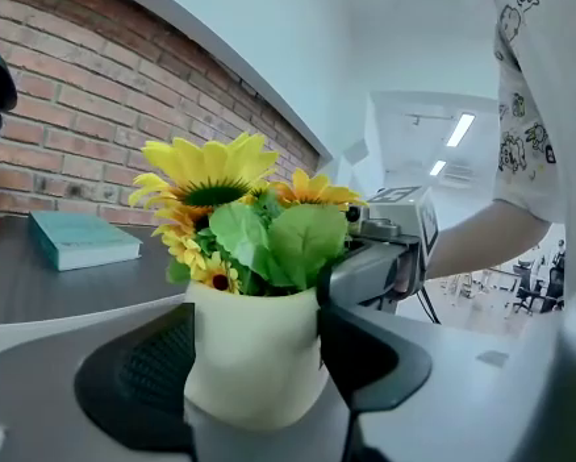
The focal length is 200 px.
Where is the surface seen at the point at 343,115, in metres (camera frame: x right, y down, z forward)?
(0.492, -0.950, 1.499)

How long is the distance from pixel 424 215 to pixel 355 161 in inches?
71.46

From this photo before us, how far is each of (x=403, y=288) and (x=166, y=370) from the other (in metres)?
0.198

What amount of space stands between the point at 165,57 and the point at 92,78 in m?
0.243

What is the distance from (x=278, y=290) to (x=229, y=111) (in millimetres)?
839

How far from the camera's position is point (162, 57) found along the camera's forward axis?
404 millimetres

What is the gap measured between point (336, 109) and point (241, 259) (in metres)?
1.629

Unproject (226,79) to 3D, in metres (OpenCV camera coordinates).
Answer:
(-0.230, -0.613, 0.644)

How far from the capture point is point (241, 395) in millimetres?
80

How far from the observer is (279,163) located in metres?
1.129

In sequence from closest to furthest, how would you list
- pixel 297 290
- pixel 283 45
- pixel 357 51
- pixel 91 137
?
pixel 297 290, pixel 91 137, pixel 283 45, pixel 357 51

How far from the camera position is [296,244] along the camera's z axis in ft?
0.302

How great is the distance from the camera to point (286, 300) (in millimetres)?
83

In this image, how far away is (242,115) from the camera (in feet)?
2.552

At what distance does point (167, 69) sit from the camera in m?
0.437

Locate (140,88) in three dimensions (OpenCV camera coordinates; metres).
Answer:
(-0.419, -0.413, 0.392)

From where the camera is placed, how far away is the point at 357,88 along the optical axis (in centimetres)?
146.5

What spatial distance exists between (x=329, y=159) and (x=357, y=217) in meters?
1.485

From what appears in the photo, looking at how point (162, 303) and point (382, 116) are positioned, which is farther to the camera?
point (382, 116)

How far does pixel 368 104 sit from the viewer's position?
59.06 inches

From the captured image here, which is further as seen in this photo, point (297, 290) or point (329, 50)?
point (329, 50)

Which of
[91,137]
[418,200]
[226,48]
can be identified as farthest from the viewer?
[226,48]

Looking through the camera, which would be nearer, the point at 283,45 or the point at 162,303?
the point at 162,303
